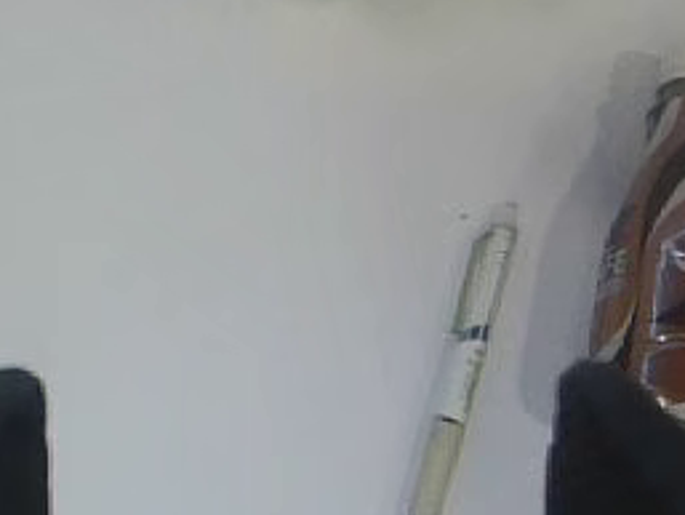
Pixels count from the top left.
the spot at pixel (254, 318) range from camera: 531 mm
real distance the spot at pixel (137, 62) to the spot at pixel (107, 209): 69 mm
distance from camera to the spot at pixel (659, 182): 510 mm
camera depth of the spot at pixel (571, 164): 559 mm
